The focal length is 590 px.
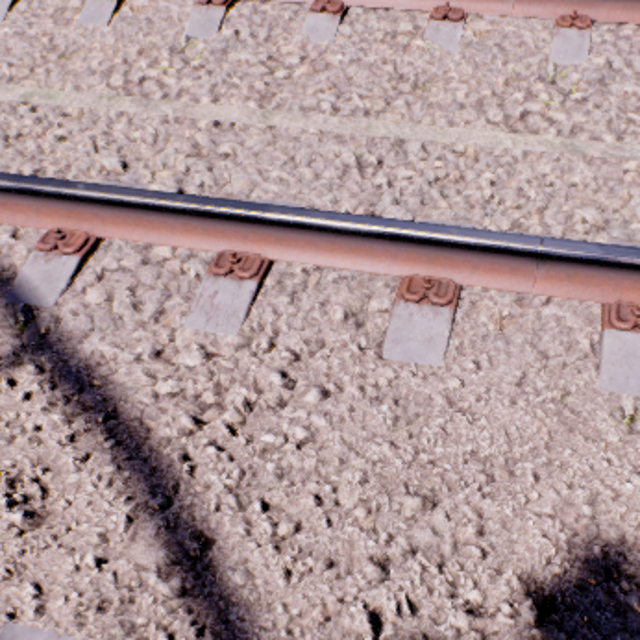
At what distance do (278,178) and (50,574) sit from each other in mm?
2016

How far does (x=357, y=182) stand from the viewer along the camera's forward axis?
118 inches

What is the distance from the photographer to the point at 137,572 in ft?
5.71

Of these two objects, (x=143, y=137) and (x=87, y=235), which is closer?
(x=87, y=235)

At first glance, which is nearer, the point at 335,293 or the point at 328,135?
the point at 335,293

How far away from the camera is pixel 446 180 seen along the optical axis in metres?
2.95

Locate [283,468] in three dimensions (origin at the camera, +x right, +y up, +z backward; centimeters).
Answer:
(-11, -49, -191)

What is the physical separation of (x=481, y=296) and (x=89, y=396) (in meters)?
1.49

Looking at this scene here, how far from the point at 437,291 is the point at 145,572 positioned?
54.4 inches

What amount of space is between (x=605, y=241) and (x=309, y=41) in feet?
8.18

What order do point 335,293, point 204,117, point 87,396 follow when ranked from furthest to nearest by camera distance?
point 204,117 > point 335,293 > point 87,396

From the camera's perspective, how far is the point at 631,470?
1.70m

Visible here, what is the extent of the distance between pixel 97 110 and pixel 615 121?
117 inches

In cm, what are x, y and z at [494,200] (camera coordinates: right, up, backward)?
(82, 54, -276)

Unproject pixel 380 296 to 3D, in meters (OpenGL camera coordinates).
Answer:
(0.25, 0.08, -2.38)

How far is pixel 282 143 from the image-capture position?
11.2 ft

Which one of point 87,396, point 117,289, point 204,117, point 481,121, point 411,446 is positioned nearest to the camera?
point 411,446

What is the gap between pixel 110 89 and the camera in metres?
4.11

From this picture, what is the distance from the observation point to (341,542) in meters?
1.70

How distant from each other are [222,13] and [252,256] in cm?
251

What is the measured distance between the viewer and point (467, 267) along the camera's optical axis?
2.30 metres

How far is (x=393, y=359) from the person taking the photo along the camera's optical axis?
2.15 metres

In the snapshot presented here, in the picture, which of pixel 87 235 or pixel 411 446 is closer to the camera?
pixel 411 446
